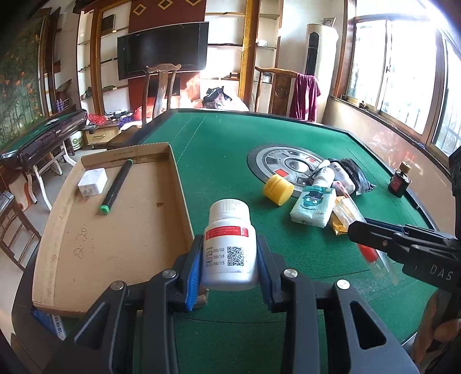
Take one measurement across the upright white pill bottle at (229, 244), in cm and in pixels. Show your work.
Real size ≈ 3.1 cm
Edges: (202, 244), (256, 244)
Size in the image = 256 - 202 = 54 px
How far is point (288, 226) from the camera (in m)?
0.24
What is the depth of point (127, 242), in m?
0.18
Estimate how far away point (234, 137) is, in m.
0.47
